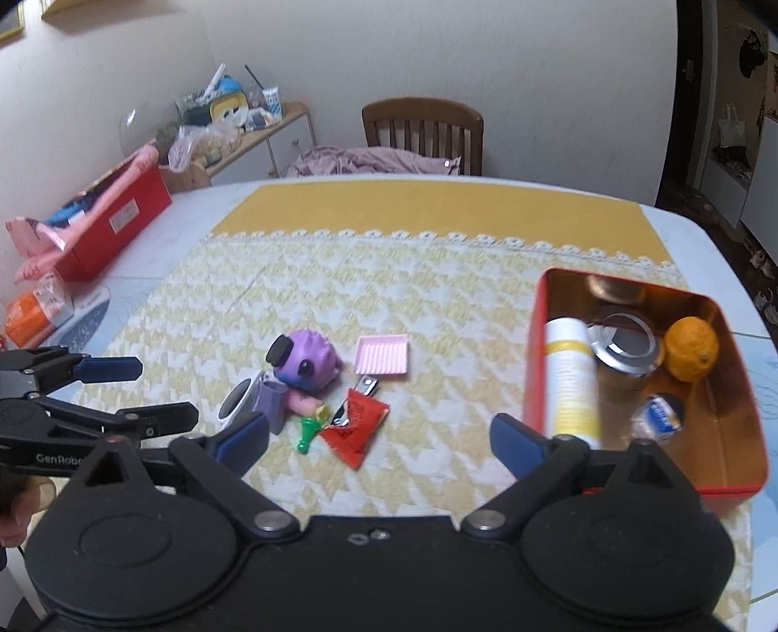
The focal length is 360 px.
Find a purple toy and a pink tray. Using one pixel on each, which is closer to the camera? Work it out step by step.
Purple toy: pixel (306, 360), depth ~ 25.7 cm
Pink tray: pixel (381, 355), depth ~ 30.5 cm
Depths: 25.7 < 30.5
Answer: purple toy
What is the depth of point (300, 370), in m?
0.256
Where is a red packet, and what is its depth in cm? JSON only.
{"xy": [357, 423], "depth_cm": 24.7}
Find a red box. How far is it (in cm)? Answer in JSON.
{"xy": [111, 224], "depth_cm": 54.4}
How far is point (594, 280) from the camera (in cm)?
26.3
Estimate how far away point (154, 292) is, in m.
0.440
